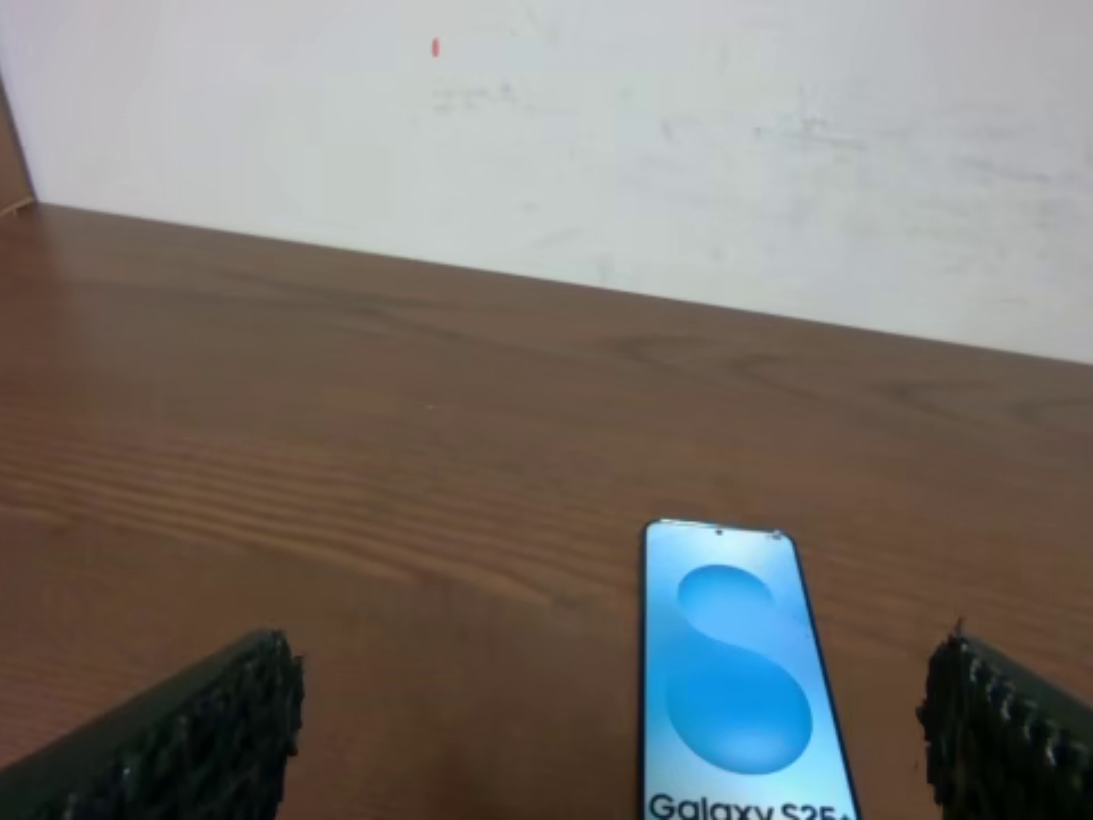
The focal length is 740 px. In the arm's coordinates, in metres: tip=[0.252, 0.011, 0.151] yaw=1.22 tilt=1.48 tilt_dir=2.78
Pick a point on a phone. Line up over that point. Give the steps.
Phone: pixel (743, 761)
Going straight down, the gripper lands: below the image
Offset right in the image ~ 0.065 m
Offset up in the image ~ 0.094 m
Image right, in the arm's axes = (cos(yaw), sin(yaw)) = (cos(1.22), sin(1.22)) = (0.344, 0.939)
Image up, in the arm's axes = (-sin(yaw), cos(yaw)) = (-0.939, 0.344)
Move = offset right * image right + offset up * image up = 0.065 * (0.344, 0.939) + 0.094 * (-0.939, 0.344) = (-0.066, 0.093) m
Target = tip + move = (0.252, 0.011) + (-0.066, 0.093) = (0.186, 0.104) m
Length of the move = sqrt((-0.066)**2 + 0.093**2) = 0.114 m
Already lined up (within 0.02 m)? 0.114 >= 0.02, so no
